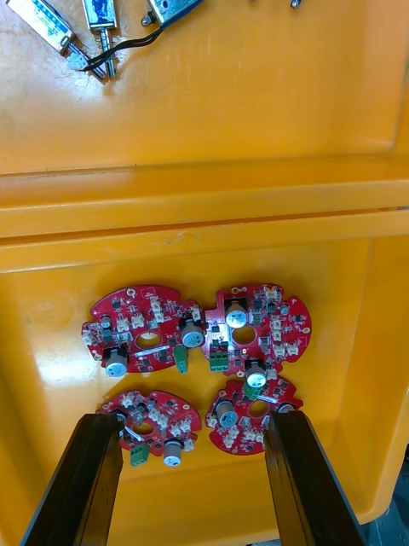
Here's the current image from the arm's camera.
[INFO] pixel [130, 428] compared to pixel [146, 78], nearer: Pixel [146, 78].
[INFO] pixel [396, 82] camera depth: 21.3 cm.
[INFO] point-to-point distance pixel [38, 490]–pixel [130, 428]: 11.1 cm.
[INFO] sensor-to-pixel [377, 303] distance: 26.5 cm.
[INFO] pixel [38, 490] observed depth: 31.2 cm.
